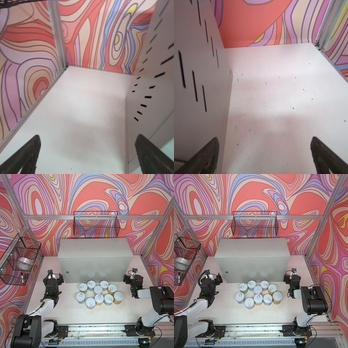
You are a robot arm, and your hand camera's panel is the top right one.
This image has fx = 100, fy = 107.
- The spot at (284, 80): how much farther than the table located at (280, 98)?
- 3.3 centimetres.
- What distance separates the spot at (247, 54) from the table located at (280, 98)?
- 19.5 centimetres.
- depth of the spot at (290, 49)
- 34.7 centimetres.
- Guess how far the spot at (330, 166) is from the lens.
- 6.7 centimetres.
- Find the distance between the spot at (287, 144) and the camera.
- 15.9 centimetres.
- Is the gap between the camera and the spot at (263, 52) smaller than 50 centimetres? True or false?
- True.
- How far off is the spot at (239, 33) from whoever took this picture?
- 36.4 centimetres.
- Please report the distance between the lens and the spot at (247, 54).
- 33.5 centimetres.
